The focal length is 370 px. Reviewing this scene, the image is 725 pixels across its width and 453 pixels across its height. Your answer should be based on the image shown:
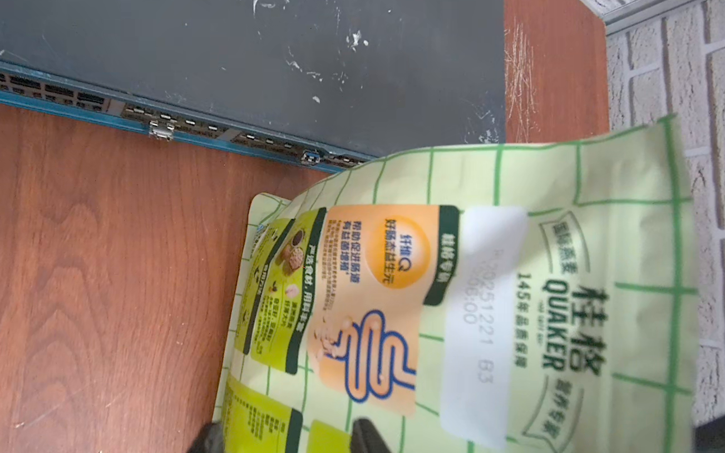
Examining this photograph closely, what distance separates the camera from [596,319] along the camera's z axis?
0.379ft

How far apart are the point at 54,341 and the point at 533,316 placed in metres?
0.222

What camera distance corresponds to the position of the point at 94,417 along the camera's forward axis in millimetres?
186

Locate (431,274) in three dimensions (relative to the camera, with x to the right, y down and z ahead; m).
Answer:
(0.023, 0.016, 0.143)

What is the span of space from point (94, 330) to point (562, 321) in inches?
8.62

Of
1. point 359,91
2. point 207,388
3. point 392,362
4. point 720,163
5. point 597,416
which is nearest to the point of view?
point 597,416

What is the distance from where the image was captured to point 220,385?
233 mm

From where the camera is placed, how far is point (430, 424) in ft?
0.425

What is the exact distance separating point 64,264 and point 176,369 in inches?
3.47

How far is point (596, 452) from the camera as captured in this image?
108mm

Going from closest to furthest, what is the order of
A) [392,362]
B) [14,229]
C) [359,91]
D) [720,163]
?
[392,362], [14,229], [359,91], [720,163]

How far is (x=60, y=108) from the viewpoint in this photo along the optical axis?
0.566ft

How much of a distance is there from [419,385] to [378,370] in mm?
16

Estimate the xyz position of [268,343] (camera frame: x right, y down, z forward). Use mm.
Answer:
(-47, 54, 180)

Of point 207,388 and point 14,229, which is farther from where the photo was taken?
point 207,388

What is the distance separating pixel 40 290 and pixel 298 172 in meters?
0.180

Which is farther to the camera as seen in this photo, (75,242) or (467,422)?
(75,242)

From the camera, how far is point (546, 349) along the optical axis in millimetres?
121

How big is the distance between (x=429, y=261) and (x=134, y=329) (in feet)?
0.572

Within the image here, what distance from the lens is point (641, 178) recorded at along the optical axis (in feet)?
0.397

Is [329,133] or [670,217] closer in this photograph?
[670,217]

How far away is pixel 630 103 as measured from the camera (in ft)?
2.341

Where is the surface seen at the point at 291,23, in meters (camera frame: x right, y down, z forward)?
(-0.047, -0.123, 0.236)
